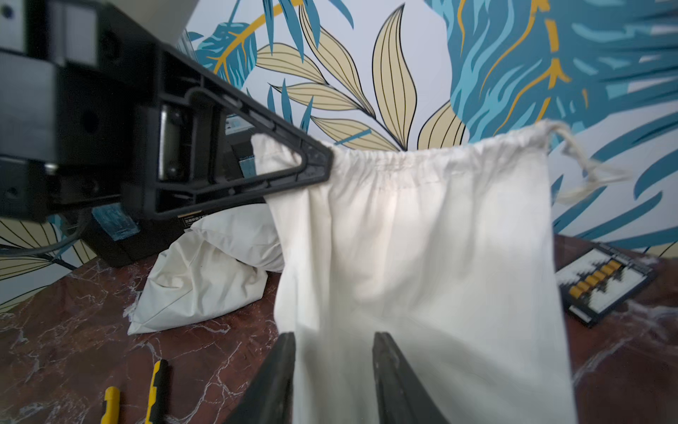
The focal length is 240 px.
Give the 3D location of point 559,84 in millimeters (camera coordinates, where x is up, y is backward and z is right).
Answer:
(169, -346, 331)

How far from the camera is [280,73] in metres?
0.56

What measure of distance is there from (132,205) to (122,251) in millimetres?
502

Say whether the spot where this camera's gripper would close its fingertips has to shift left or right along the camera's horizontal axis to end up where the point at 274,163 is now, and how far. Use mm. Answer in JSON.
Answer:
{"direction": "left", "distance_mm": 31}

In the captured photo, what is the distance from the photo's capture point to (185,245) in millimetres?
362

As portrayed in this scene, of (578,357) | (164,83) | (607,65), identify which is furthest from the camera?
(607,65)

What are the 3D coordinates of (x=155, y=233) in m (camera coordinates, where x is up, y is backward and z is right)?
(-0.048, -0.480, -0.360)

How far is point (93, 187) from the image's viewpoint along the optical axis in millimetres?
92

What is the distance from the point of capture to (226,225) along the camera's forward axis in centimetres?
36.8

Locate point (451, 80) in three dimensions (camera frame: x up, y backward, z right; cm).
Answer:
(20.5, -40.9, 20.3)

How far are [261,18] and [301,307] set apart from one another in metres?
0.61

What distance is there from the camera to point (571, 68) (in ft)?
1.09

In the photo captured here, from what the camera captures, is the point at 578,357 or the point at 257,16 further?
the point at 257,16

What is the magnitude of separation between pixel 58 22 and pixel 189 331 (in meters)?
0.39

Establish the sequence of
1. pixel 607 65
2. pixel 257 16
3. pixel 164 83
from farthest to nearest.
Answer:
pixel 257 16, pixel 607 65, pixel 164 83

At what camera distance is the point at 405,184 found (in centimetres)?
12.7

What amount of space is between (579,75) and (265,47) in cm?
57.4

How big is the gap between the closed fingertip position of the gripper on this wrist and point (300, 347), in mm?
19

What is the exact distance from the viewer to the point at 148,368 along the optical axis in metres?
0.33

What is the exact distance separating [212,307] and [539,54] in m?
0.58

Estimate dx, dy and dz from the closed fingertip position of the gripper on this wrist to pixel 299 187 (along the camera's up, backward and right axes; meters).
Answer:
(0.061, -0.027, -0.018)

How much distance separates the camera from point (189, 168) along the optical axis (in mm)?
110

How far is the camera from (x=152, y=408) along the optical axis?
276 mm

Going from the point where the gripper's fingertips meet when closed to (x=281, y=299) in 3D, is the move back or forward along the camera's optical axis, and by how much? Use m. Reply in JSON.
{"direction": "forward", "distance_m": 0.026}

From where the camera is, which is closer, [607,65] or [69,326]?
[607,65]

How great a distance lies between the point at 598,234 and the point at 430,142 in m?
0.32

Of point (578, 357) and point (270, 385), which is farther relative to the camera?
point (578, 357)
